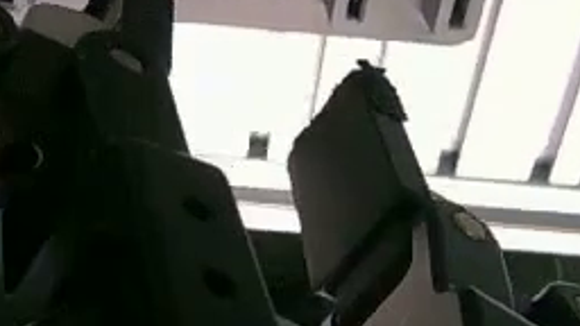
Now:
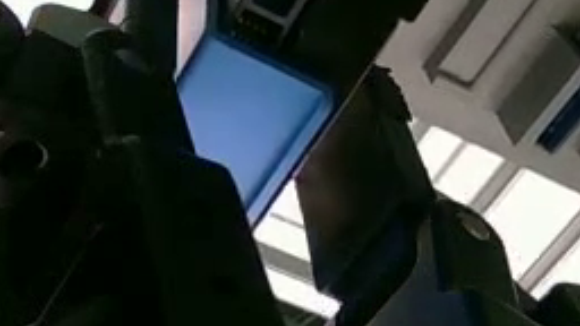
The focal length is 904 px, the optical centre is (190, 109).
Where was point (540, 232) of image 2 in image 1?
[439, 93]
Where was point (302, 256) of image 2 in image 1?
[239, 184]
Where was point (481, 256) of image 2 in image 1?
on the gripper
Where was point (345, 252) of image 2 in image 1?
on the gripper
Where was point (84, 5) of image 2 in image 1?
out of view
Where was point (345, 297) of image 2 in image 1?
on the gripper
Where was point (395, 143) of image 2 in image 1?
on the gripper
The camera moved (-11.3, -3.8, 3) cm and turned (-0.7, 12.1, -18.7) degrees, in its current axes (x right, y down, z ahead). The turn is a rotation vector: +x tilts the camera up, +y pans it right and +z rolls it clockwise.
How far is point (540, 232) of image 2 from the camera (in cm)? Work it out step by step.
In image 1: (439, 93)
Lens distortion: small
Without the rotation = (439, 93) rotated by (0.7, -12.1, 18.7) degrees = (239, 130)
Disparity in x = 239 - 540 = -301 px
Pixels from centre = 239 - 190 = 49 px
Depth = (focal length × move right - pixels from centre × move ahead) / disparity = (904 × (-11.3) - 49 × 3) / (-301) = (-10215.2 - 147) / (-301) = -10362.2 / (-301) = 34.4 cm
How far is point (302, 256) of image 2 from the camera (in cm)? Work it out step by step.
In image 1: (239, 184)
Lens distortion: small
Without the rotation = (239, 184) rotated by (0.7, -12.1, 18.7) degrees = (25, 155)
Disparity in x = 25 - 302 = -277 px
Pixels from centre = 25 - 190 = -165 px
Depth = (focal length × move right - pixels from centre × move ahead) / disparity = (904 × (-11.3) - (-165) × 3) / (-277) = (-10215.2 - (-495)) / (-277) = -9720.2 / (-277) = 35.1 cm
